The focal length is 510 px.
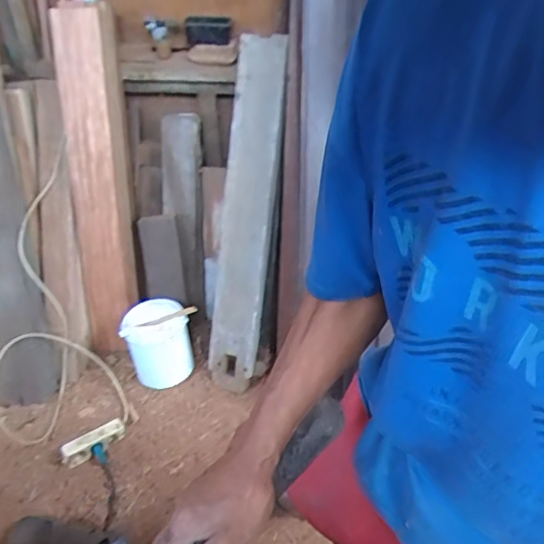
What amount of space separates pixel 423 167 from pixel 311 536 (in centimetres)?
115.5

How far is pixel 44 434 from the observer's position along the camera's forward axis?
135.1 cm

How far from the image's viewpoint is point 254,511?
458 millimetres

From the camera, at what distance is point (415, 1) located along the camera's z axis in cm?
24.8

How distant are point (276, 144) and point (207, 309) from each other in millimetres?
650

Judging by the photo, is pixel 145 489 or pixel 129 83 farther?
pixel 129 83

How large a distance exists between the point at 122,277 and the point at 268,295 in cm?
51.3

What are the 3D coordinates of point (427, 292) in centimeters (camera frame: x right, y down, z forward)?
(9.2, 1.2, 30.0)

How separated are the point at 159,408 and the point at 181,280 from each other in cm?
45.6

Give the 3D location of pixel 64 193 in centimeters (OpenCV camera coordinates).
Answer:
(-63.4, -23.9, 155.1)

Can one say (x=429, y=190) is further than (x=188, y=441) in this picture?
No

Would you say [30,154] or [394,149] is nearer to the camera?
[394,149]

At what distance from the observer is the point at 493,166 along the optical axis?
9.35 inches

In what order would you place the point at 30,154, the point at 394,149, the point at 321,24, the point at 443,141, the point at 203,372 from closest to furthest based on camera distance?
the point at 443,141 < the point at 394,149 < the point at 321,24 < the point at 203,372 < the point at 30,154

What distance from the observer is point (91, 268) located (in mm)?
1565

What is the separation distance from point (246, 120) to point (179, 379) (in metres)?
0.782

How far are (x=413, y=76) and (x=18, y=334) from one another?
1.421m

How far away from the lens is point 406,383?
367mm

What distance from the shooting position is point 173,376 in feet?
4.964

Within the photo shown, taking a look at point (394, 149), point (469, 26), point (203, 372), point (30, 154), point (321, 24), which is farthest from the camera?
point (30, 154)

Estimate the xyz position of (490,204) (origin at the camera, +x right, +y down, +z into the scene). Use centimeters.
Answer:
(10.7, -3.3, 24.9)

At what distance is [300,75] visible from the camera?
1.194 metres

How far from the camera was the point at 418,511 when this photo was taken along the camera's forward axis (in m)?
0.469
